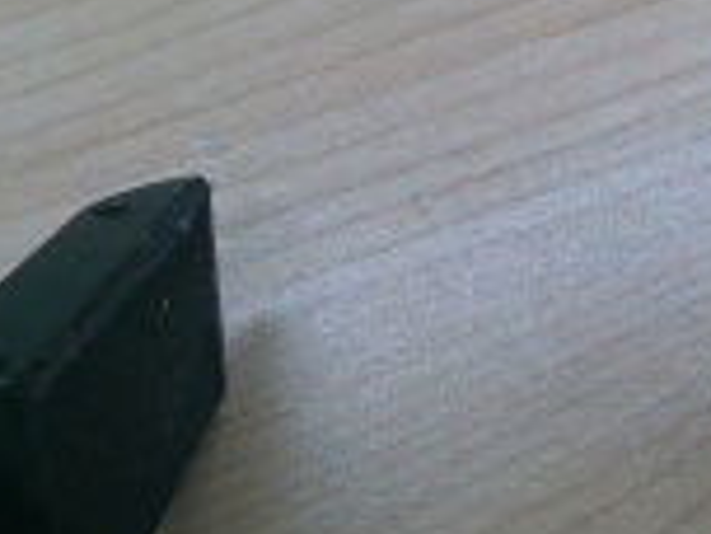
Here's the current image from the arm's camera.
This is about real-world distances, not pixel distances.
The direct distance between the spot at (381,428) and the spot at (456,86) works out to 1.7 inches.
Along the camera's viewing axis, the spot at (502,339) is 4.3 inches out.
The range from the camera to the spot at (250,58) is 5.0 inches.
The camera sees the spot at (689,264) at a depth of 4.3 inches.
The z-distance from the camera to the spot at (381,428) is 4.2 inches.
